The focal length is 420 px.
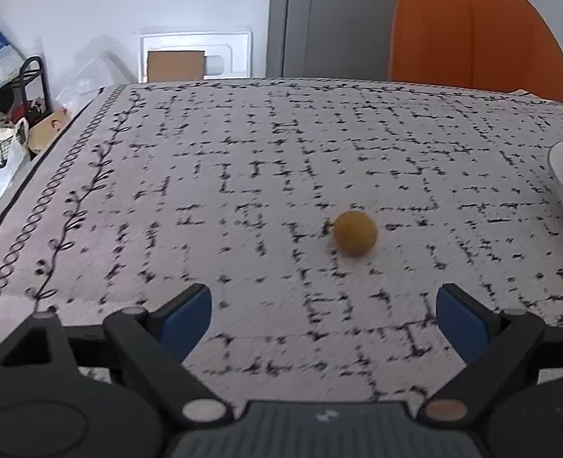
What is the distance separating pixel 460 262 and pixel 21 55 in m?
1.899

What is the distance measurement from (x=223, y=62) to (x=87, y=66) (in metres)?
0.557

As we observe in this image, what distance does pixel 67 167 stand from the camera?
308 millimetres

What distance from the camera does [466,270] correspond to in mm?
236

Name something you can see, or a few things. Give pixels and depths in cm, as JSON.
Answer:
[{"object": "orange chair", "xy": [474, 37], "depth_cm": 73.0}, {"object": "small yellow-brown fruit", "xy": [355, 232], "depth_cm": 23.8}]

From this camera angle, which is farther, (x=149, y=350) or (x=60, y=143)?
(x=60, y=143)

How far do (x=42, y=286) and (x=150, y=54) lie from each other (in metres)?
1.518

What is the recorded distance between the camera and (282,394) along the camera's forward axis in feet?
0.566

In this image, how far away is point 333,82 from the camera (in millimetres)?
490

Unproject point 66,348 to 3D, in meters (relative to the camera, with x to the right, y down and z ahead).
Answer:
(-0.046, 0.026, 0.078)

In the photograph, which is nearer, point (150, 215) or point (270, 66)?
point (150, 215)

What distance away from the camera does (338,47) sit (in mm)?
1571

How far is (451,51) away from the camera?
0.706m

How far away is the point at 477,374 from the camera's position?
2.68 inches

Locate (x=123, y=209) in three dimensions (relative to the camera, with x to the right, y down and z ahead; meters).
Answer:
(-0.108, -0.012, 0.267)

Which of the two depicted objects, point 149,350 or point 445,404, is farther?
point 149,350

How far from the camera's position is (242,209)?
26.9 cm

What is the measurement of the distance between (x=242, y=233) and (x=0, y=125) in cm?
151.2
